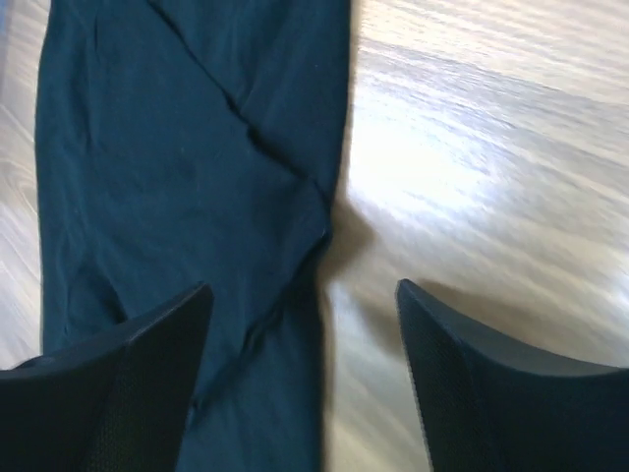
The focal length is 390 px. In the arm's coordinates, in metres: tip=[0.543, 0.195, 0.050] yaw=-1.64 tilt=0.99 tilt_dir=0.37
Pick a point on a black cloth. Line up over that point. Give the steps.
Black cloth: pixel (191, 115)
Spot straight below the gripper: (340, 281)
Gap right in the picture ≈ -0.088 m
Gap up in the picture ≈ 0.087 m
Picture right, in the arm's axes = (cos(yaw), sin(yaw)) = (cos(-1.64), sin(-1.64)) = (-0.069, -0.998)
Picture up, in the arm's axes = (-sin(yaw), cos(yaw)) = (0.998, -0.069)
Move = gap right * picture right + gap up * picture up = -0.088 * (-0.069, -0.998) + 0.087 * (0.998, -0.069) = (0.093, 0.082) m
Target = tip + move = (0.543, 0.195) + (0.093, 0.082) = (0.636, 0.277) m
Distance to move = sqrt(0.093^2 + 0.082^2) = 0.124 m
Lined up to begin with (within 0.02 m)? 0.124 >= 0.02, so no
